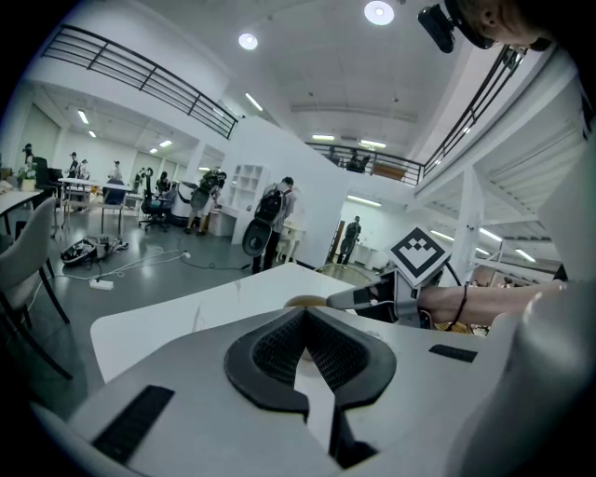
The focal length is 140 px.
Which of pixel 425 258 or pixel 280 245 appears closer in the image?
pixel 425 258

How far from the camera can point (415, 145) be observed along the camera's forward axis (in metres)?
4.245

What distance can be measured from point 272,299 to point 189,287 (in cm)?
135.6

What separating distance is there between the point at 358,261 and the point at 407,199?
2.576 metres

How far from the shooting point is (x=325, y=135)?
21.203 feet

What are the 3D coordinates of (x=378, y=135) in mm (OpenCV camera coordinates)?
(3598, -4788, 5275)

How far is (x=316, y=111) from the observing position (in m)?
5.074

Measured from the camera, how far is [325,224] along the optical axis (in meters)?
2.760

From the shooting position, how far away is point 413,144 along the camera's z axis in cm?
452.6

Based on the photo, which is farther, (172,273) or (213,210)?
(213,210)

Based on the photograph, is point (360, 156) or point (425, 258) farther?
point (360, 156)

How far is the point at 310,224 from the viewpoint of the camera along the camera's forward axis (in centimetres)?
285.1

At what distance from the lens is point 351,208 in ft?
16.190

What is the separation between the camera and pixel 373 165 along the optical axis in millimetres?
3762

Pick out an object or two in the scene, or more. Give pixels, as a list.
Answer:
- bowl (300, 302)

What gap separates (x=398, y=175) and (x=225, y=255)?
4893 mm

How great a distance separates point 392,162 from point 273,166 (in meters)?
3.514

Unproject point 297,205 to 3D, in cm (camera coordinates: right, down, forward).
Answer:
(-8.7, -68.0, 292.9)
